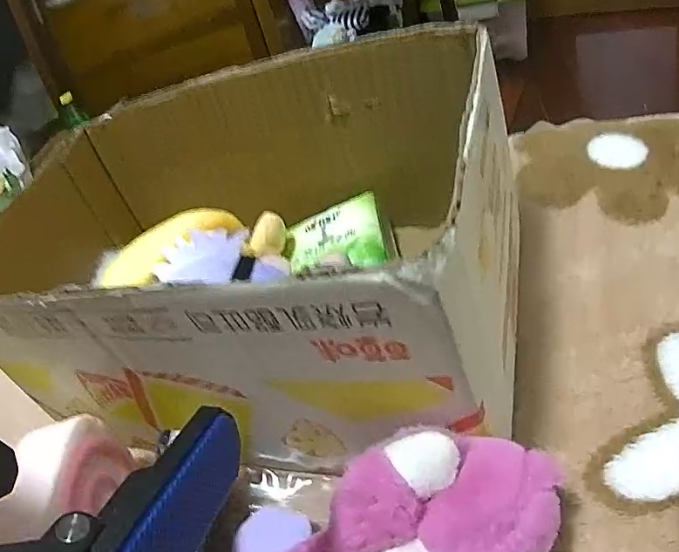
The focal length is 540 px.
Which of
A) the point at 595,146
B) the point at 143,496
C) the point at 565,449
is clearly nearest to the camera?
the point at 143,496

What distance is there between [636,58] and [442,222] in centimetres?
140.7

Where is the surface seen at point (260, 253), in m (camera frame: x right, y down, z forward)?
(-0.031, -0.009, 0.209)

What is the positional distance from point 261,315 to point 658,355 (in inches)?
5.94

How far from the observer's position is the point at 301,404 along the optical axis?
0.529ft

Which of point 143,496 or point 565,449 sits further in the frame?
point 565,449

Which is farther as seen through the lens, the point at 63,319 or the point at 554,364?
the point at 554,364

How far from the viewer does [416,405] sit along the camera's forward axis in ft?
0.482

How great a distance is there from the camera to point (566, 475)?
16.6 centimetres

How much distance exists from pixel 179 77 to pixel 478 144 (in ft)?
4.682

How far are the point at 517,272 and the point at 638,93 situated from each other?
48.20 inches

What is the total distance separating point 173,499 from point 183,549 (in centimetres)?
1.0

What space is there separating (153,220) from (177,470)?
26.8 cm

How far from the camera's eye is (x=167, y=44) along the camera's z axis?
52.21 inches

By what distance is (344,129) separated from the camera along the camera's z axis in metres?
0.252

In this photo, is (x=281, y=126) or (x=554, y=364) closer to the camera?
(x=554, y=364)

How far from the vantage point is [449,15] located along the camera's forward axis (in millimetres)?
1088

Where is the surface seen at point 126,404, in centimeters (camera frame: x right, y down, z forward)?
(-8.9, 5.1, 20.5)

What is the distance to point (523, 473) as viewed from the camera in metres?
0.132

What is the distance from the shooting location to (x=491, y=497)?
126 millimetres

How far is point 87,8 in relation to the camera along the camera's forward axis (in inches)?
50.21

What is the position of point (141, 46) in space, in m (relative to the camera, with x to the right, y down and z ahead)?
(-0.583, -0.616, 1.339)

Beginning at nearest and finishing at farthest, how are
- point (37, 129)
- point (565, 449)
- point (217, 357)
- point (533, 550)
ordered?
1. point (533, 550)
2. point (217, 357)
3. point (565, 449)
4. point (37, 129)
